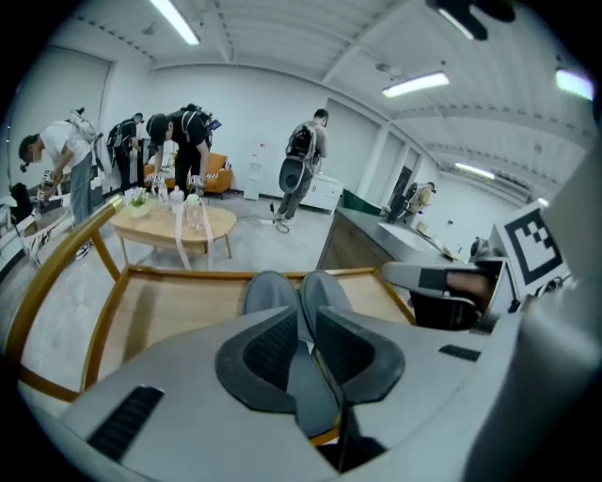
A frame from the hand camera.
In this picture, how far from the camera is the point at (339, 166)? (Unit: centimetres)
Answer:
Somewhere near 312.9 centimetres.
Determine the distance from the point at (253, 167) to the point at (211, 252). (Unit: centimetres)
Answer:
It's about 227.7 centimetres.
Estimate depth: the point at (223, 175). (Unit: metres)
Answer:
Roughly 2.310 metres from the viewpoint.
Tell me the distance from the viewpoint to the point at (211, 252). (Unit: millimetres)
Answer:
The point at (211, 252) sits about 730 millimetres away.
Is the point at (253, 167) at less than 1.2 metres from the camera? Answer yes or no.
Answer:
no
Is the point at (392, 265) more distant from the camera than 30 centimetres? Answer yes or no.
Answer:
no
